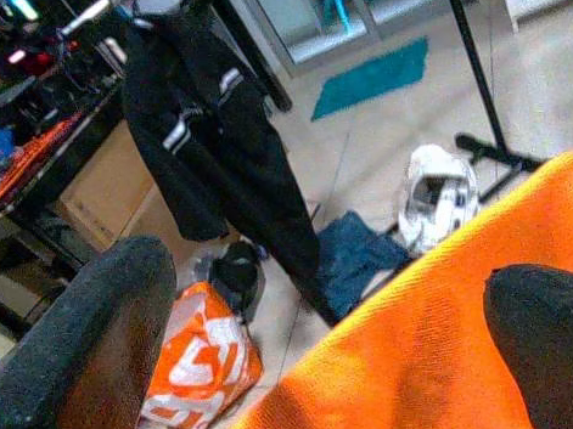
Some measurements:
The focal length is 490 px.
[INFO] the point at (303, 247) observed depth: 44 inches
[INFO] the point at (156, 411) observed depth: 47 inches
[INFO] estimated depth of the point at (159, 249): 4 inches
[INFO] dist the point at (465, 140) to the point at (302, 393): 53 inches
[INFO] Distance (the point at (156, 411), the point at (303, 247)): 22 inches
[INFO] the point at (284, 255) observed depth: 43 inches
